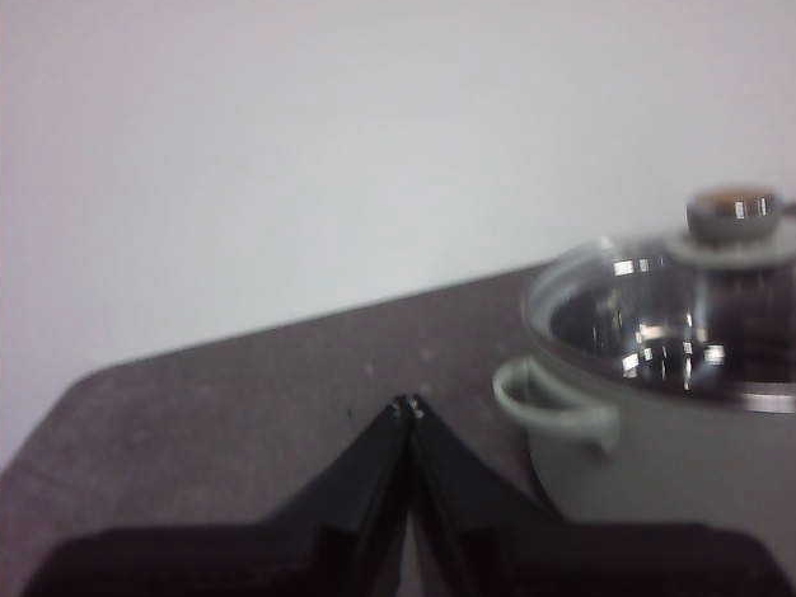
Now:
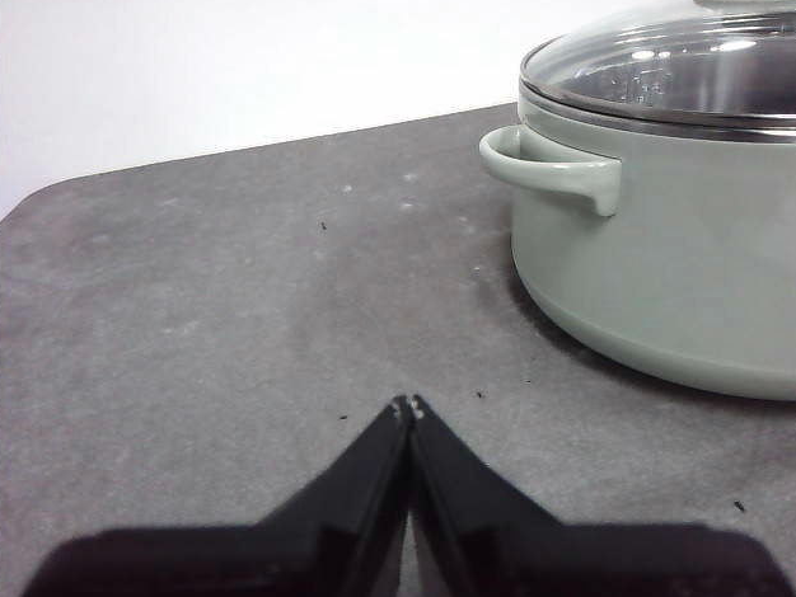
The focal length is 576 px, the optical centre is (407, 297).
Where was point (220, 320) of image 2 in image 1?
hidden
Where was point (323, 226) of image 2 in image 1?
[349, 413]
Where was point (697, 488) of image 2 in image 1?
out of view
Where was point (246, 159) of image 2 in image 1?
[273, 339]
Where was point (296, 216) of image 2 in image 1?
[323, 403]
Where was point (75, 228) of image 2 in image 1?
[116, 422]
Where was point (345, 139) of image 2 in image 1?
[363, 313]
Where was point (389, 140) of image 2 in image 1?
[405, 314]
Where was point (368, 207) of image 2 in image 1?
[389, 391]
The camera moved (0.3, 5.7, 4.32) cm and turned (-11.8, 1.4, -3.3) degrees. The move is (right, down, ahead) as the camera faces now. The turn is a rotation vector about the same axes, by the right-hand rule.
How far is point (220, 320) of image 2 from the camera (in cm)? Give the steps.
Match in image 1: hidden, so can't triangulate
Depth ≈ 40.1 cm
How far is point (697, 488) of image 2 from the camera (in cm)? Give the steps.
Match in image 1: out of view, so can't triangulate
Depth ≈ 24.6 cm
